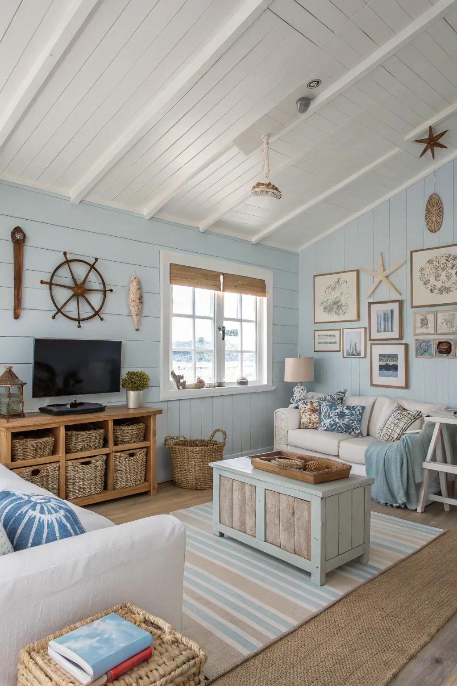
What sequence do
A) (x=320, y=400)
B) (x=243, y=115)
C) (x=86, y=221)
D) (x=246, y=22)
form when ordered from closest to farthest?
(x=246, y=22), (x=243, y=115), (x=86, y=221), (x=320, y=400)

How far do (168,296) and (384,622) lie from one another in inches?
129

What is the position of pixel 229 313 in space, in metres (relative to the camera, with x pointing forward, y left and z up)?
(5.32, -0.01, 0.33)

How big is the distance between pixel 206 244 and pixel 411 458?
288cm

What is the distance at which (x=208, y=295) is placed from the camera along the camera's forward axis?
510cm

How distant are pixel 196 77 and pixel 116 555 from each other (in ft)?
8.93

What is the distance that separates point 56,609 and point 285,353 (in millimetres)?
4824

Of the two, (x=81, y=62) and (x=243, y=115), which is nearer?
(x=81, y=62)

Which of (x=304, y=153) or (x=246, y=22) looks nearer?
(x=246, y=22)

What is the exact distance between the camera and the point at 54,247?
153 inches

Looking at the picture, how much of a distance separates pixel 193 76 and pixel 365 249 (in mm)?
3088

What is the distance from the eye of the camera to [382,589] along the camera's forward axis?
2473mm

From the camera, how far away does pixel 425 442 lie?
3.89 metres

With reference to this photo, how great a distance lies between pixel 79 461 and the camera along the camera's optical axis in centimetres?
369

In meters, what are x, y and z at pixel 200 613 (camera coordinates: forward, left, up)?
(2.27, 0.13, -1.29)

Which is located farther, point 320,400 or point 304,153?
point 320,400

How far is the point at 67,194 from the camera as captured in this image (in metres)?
3.96

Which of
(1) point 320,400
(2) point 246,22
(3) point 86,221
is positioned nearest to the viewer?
(2) point 246,22

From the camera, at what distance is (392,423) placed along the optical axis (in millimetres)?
4145

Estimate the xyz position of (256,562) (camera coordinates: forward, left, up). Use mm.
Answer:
(2832, -166, -1308)

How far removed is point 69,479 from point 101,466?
27 centimetres

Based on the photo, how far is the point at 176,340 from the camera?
480cm

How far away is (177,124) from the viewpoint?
3.41 m
